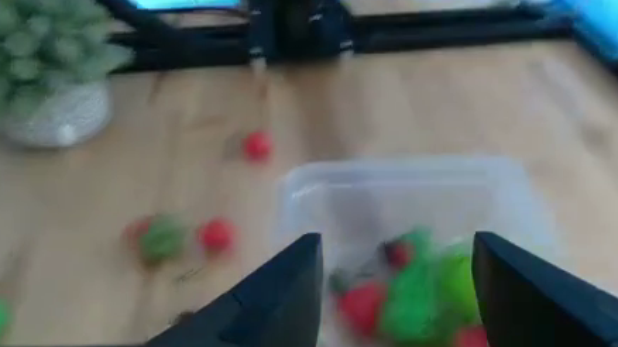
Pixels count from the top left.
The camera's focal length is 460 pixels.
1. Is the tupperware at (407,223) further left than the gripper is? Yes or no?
no
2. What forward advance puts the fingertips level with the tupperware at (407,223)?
23.3 centimetres
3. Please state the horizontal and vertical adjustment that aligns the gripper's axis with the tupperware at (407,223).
2.6 centimetres right / 11.0 centimetres down
